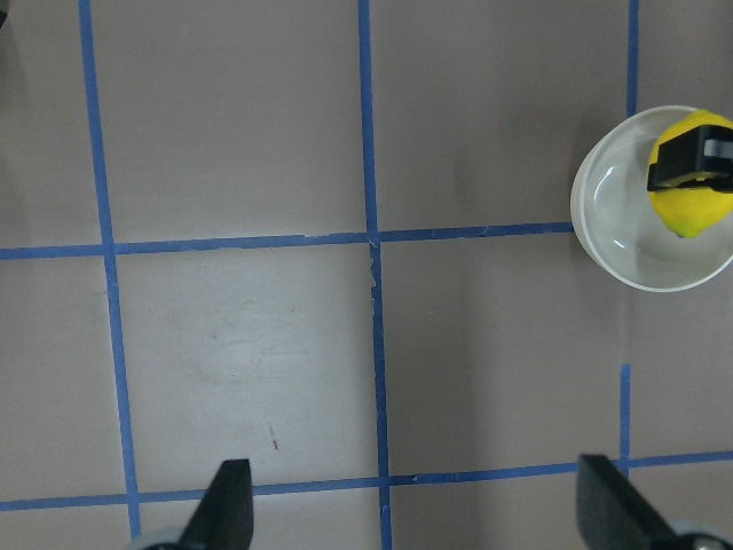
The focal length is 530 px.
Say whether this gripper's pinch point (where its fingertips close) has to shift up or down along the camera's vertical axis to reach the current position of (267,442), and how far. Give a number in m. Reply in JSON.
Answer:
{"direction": "down", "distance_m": 0.101}

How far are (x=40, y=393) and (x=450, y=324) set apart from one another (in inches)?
15.29

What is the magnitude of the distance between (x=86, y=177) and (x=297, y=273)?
20.4 cm

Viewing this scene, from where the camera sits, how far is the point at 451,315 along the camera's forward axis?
1.653 feet

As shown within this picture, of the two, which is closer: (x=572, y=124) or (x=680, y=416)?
(x=572, y=124)

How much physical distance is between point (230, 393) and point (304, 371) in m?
0.072

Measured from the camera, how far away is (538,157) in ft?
1.610

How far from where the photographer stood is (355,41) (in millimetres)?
470

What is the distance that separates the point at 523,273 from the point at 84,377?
423mm

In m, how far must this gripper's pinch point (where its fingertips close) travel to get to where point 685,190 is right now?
0.334

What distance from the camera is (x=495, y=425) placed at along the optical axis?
1.701 ft

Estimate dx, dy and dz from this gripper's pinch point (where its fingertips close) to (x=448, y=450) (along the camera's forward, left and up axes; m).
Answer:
(0.359, -0.065, -0.112)

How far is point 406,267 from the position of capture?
0.496 meters

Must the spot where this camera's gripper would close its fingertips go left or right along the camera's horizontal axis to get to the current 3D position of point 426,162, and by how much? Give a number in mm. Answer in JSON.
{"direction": "right", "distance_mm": 40}

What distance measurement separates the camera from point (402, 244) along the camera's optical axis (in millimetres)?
493

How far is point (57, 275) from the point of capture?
18.92 inches

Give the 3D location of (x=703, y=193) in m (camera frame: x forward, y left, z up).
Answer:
(0.381, -0.240, 0.061)

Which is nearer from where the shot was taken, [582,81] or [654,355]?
[582,81]

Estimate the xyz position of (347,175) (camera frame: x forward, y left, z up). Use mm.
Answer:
(484, 20, 92)

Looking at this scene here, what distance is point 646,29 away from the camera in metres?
0.482

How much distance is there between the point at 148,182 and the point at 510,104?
33.4cm

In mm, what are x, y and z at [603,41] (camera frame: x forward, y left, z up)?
(481, -212, 214)

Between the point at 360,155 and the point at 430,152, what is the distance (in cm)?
6.4

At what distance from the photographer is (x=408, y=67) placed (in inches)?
18.71

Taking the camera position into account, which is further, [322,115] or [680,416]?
[680,416]
